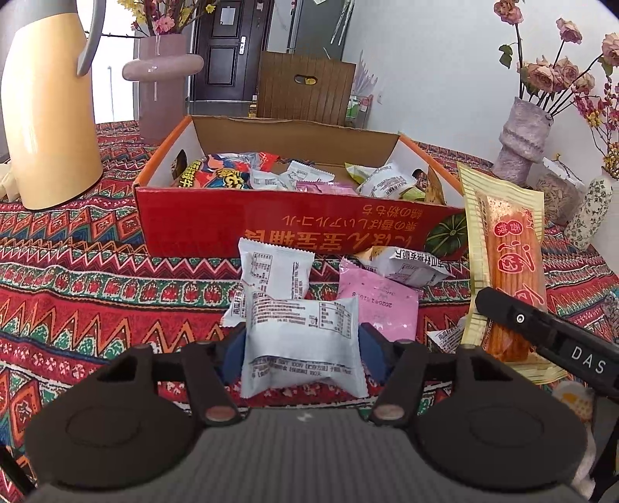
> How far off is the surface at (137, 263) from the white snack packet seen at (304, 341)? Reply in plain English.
The white snack packet seen at (304, 341) and the surface at (137, 263) are 6.8 in apart.
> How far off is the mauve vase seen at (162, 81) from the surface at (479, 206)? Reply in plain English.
The surface at (479, 206) and the mauve vase seen at (162, 81) are 18.9 in apart.
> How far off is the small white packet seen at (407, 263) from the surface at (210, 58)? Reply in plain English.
The surface at (210, 58) and the small white packet seen at (407, 263) are 188.9 in apart.
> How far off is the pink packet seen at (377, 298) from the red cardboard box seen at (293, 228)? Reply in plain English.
The red cardboard box seen at (293, 228) and the pink packet seen at (377, 298) are 3.3 in apart.
